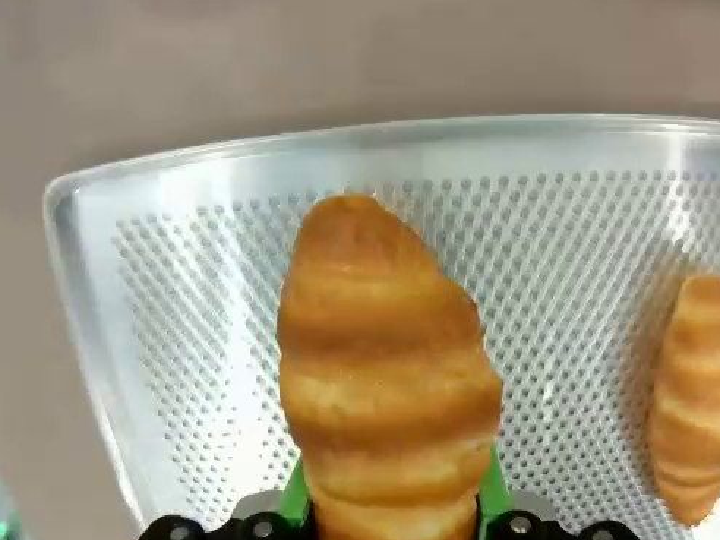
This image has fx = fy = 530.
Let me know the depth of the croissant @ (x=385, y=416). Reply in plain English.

The croissant @ (x=385, y=416) sits about 98 millimetres away.

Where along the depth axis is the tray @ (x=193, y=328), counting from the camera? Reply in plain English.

Maybe 236 millimetres.

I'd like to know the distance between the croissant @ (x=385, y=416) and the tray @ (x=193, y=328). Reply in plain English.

Straight line: 161 millimetres.

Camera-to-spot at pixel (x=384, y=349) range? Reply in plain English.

It's 100 millimetres away.

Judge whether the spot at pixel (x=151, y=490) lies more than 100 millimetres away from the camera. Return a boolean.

true

